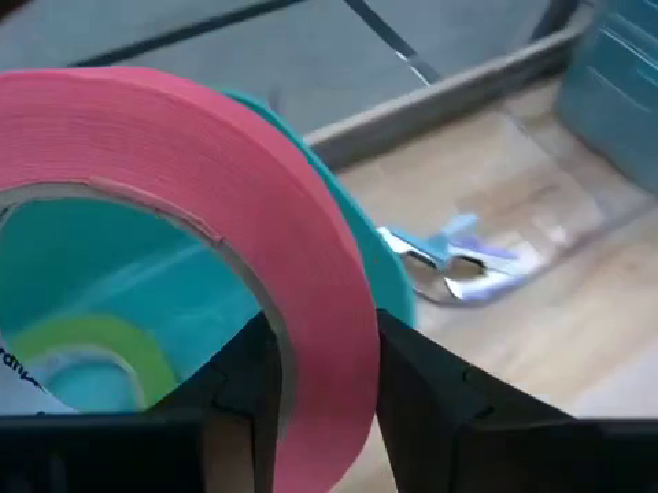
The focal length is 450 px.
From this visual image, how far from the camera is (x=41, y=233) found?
0.805ft

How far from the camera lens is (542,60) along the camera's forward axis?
1.432 ft

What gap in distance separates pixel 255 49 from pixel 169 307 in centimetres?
161.7

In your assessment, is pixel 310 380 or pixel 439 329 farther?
pixel 439 329

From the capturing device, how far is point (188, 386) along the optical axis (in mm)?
65

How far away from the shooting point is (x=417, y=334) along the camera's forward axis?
0.091 meters

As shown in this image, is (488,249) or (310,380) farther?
(488,249)

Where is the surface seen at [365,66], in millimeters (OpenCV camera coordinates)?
(132, -678, 1690)

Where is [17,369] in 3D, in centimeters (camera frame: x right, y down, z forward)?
(-8.5, 3.3, 11.2)

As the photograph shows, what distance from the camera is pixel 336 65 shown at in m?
1.681

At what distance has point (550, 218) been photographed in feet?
1.192

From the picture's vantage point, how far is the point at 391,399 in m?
0.088

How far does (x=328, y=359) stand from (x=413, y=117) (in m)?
0.335

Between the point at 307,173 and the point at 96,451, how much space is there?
6.4 centimetres

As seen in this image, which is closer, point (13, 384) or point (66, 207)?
point (13, 384)

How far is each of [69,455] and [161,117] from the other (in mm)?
56

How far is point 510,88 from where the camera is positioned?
0.427 meters
